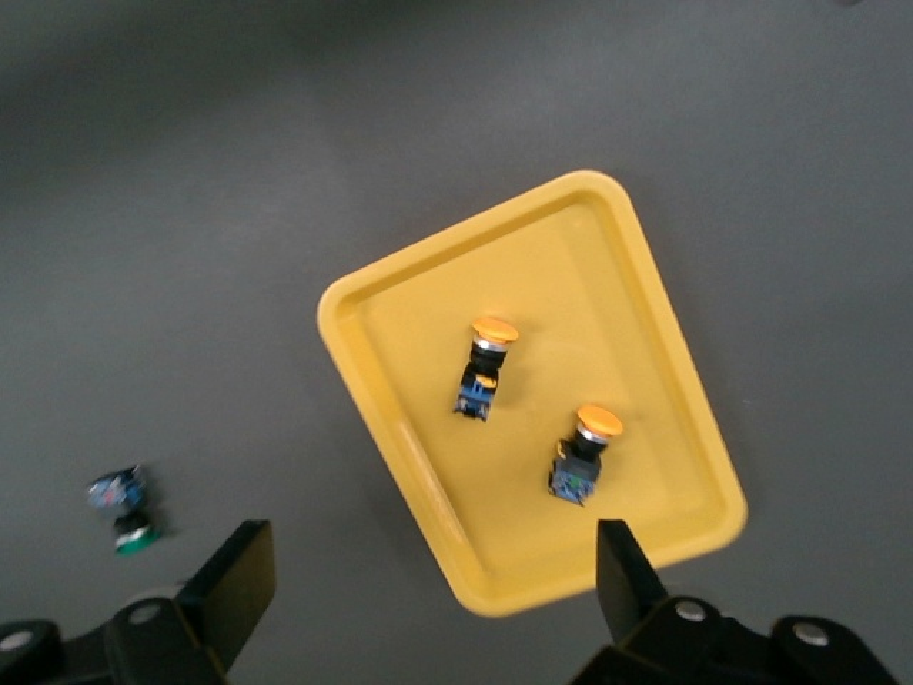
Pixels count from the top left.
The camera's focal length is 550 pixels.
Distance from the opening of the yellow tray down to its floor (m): 0.031
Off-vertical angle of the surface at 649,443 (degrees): 90
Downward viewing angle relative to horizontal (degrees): 75
